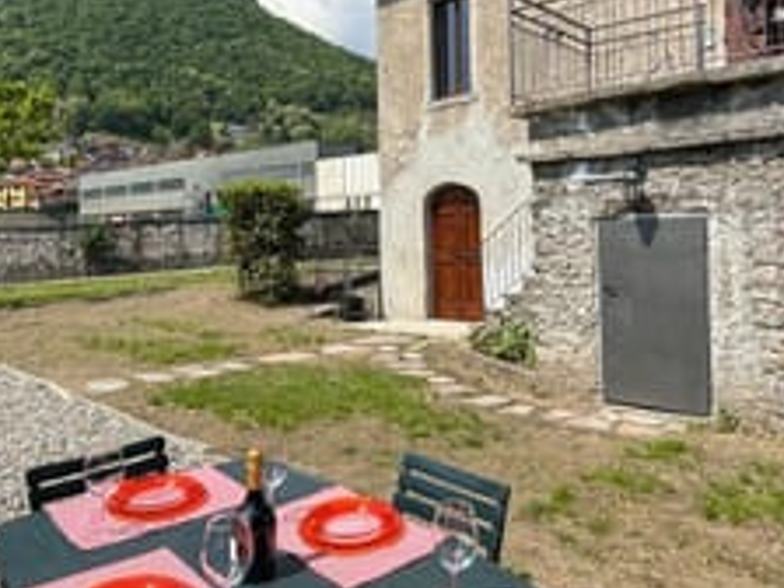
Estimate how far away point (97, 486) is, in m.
3.13
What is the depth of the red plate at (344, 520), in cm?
237.6
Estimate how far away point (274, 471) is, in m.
2.64
